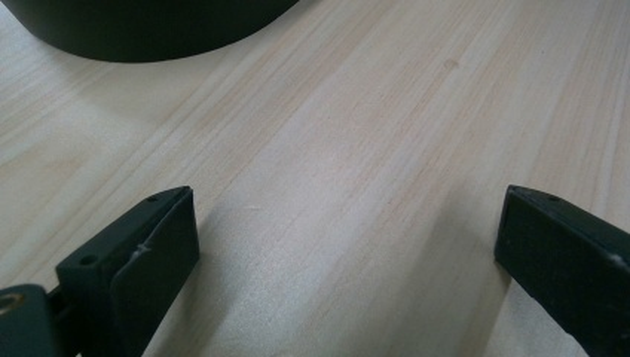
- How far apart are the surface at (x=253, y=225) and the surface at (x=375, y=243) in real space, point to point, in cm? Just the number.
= 3.9
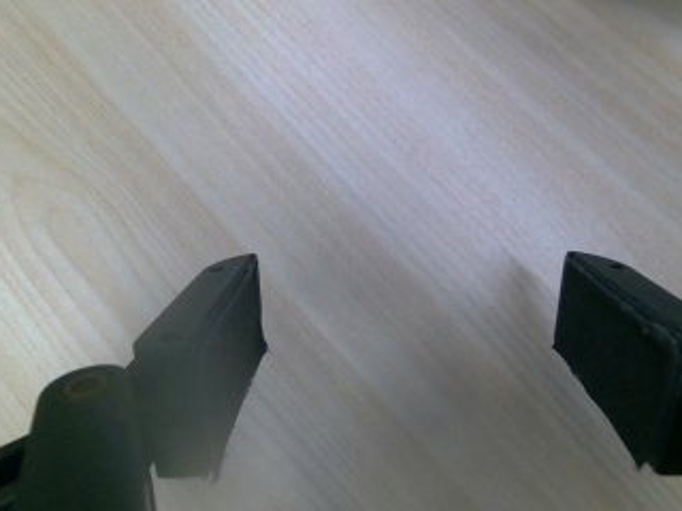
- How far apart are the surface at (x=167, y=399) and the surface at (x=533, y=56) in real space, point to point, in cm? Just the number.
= 12.0
